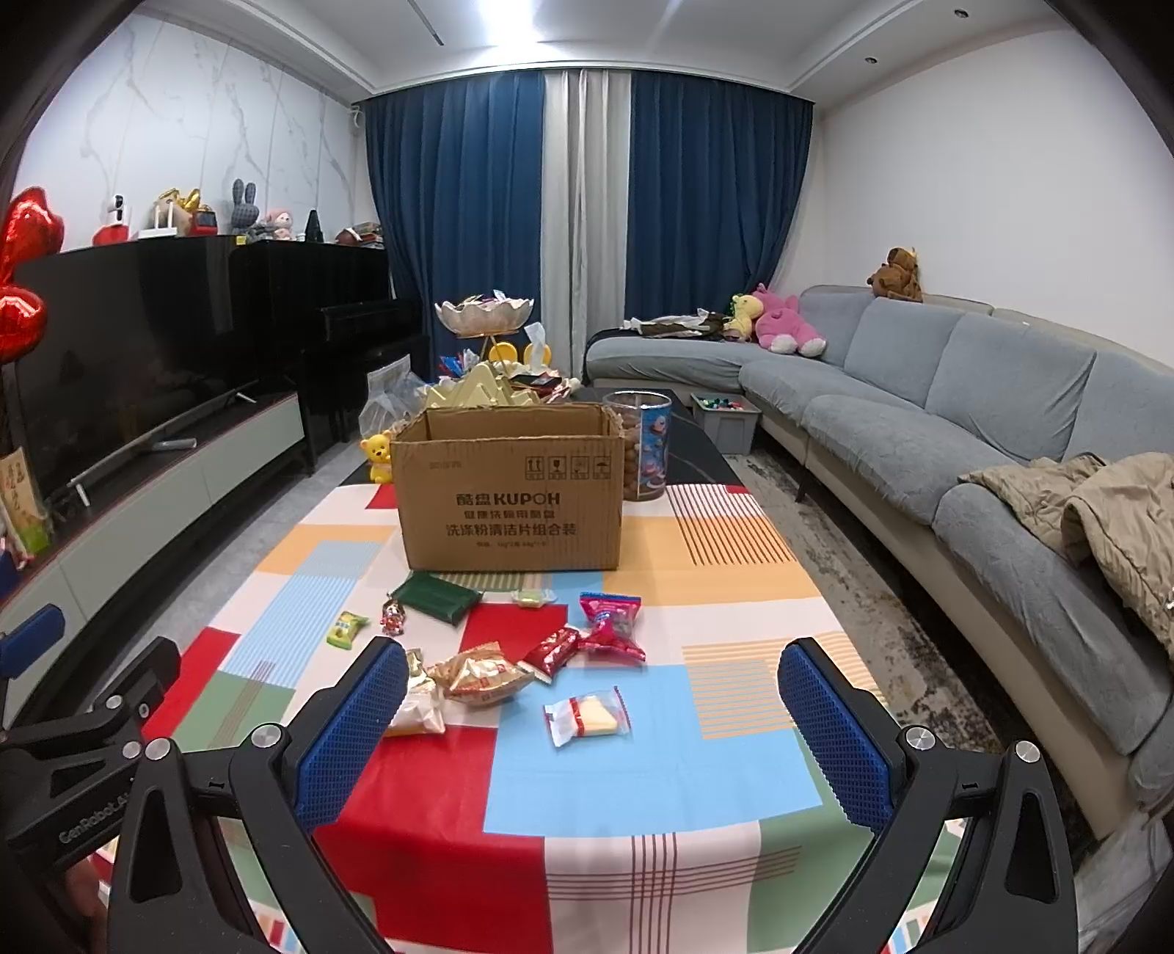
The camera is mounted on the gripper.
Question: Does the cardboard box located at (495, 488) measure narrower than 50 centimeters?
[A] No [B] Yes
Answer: [B]

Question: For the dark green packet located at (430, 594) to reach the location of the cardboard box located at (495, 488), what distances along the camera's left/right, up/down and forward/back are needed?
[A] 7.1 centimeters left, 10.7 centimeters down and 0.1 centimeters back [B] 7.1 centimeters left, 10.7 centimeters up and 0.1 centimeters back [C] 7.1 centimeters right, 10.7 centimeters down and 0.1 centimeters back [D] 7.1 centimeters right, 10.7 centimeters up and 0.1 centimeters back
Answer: [D]

